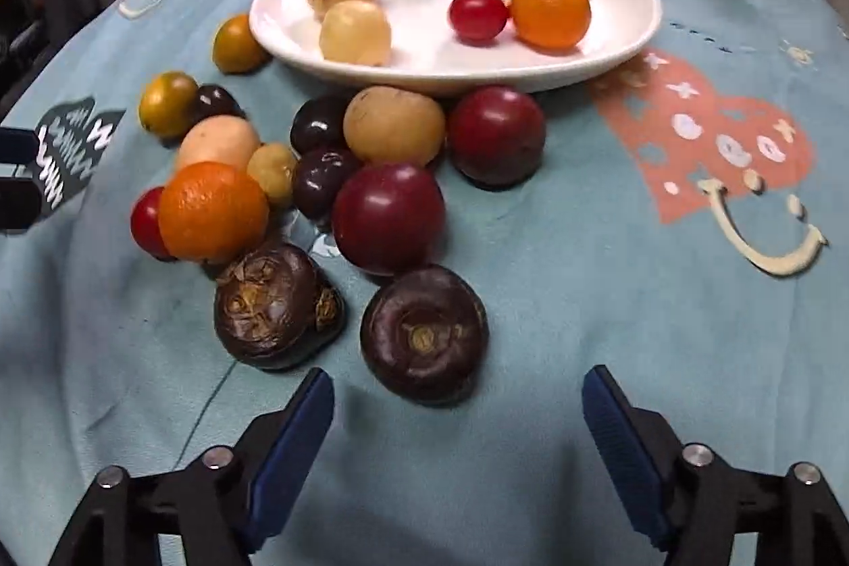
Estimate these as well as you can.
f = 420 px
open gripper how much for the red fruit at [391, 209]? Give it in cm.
roughly 4 cm
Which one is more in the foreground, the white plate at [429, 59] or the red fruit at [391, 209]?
the red fruit
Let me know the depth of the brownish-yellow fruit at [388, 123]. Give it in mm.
145 mm, roughly.
